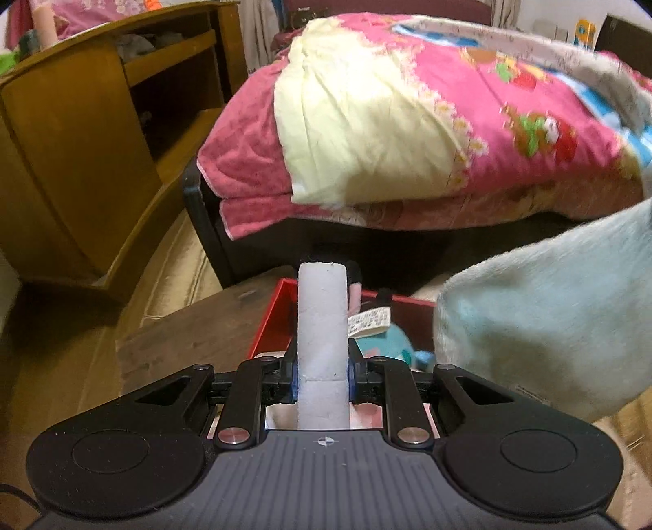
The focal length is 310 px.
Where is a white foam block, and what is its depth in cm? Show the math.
Location: (323, 318)
Edges: (297, 346), (348, 345)
Apparent span = √((348 − 297)² + (346 − 345)²) = 51 px
Physical span ≈ 1.8 cm
Depth = focal length × physical span ÷ apparent span = 310 × 1.8 ÷ 51 = 10.9 cm
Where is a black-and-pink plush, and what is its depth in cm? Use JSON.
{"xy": [355, 279], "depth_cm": 26.8}
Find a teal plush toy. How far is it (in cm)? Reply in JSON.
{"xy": [387, 342], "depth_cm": 22.4}
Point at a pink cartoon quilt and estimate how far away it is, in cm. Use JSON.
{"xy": [468, 102], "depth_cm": 26.2}
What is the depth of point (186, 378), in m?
0.085
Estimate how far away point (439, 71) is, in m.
0.288
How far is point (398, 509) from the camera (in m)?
0.041
